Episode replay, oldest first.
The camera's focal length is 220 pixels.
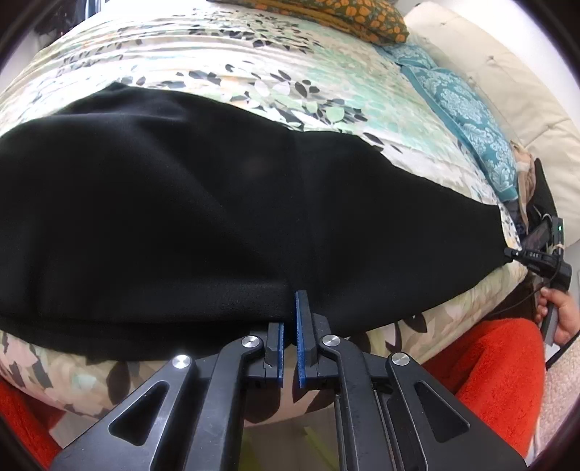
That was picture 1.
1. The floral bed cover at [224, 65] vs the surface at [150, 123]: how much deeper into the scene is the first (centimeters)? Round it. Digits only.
13
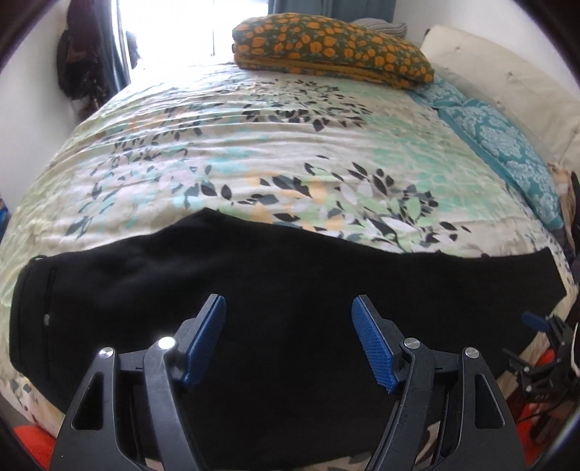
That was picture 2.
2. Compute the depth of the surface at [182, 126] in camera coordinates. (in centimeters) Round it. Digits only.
40
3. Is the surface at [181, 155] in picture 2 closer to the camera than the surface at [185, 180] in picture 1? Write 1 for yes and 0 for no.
0
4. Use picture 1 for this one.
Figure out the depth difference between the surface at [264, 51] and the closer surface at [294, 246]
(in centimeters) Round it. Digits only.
17
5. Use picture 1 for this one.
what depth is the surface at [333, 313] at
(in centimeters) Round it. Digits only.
14
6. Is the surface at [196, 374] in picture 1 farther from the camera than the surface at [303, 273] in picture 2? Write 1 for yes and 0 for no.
0
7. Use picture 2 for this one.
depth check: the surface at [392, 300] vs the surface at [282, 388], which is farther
surface at [392, 300]
